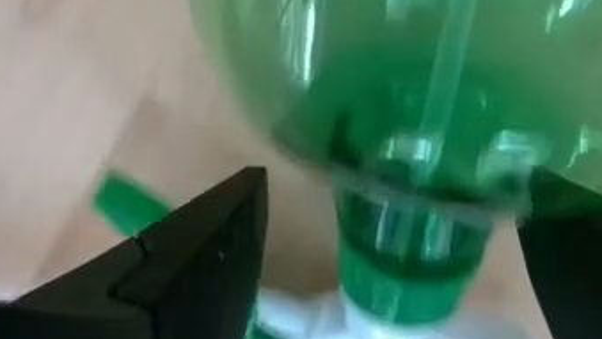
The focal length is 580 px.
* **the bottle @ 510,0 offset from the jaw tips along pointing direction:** 4 cm.
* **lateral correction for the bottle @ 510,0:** 3 cm right.
